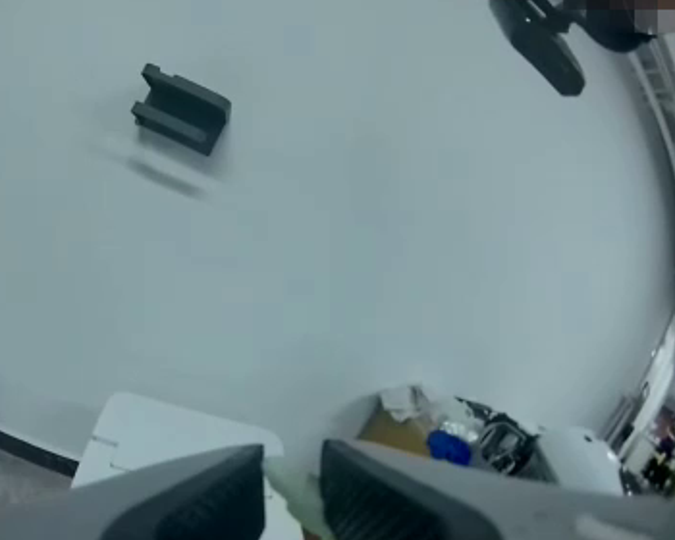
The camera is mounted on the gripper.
Operator: Report the depth value at pixel 477,338. (in inches) Round it. Answer in JSON.
Robot: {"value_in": 37}
Operator: depth of pixel 469,178
(in inches) Round it. Answer in JSON.
Robot: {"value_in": 31}
Operator: Which is the far one, pixel 429,328 or pixel 257,270? Answer in JSON.
Robot: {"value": "pixel 429,328"}
Operator: Distance from camera to pixel 97,404: does it exceed 10 in? Answer in JSON.
Robot: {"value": true}
Operator: Estimate the camera's range to pixel 525,373. (in inches) Round it. Answer in JSON.
Robot: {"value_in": 44}
